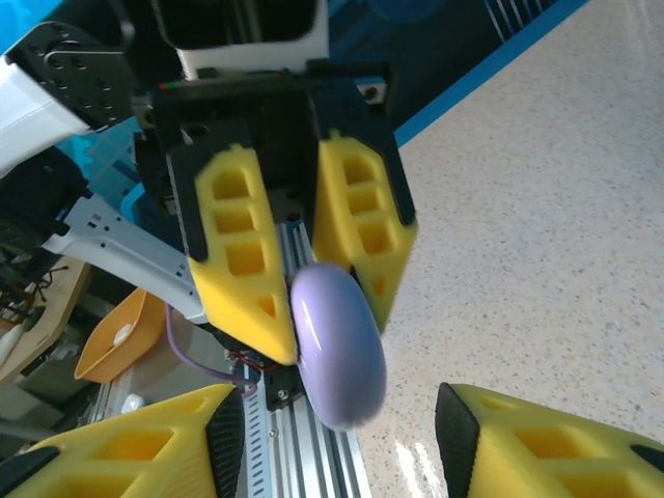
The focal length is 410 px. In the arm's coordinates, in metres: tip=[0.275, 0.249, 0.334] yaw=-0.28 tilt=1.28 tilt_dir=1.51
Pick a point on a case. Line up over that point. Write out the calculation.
Case: pixel (337, 348)
Where the gripper would land: (367, 419)
Error right in the picture ≈ 0.001 m
Error up in the picture ≈ 0.014 m
Picture right, in the arm's axes = (cos(yaw), sin(yaw)) = (cos(-0.28), sin(-0.28)) = (0.961, -0.276)
Picture up, in the arm's axes = (-sin(yaw), cos(yaw)) = (0.276, 0.961)
Move = error right * picture right + error up * picture up = 0.001 * (0.961, -0.276) + 0.014 * (0.276, 0.961) = (0.005, 0.013) m
Target = tip + move = (0.275, 0.249) + (0.005, 0.013) = (0.280, 0.262) m
Distance to move = sqrt(0.005^2 + 0.013^2) = 0.014 m
Already lined up (within 0.02 m)? 0.014 < 0.02, so yes
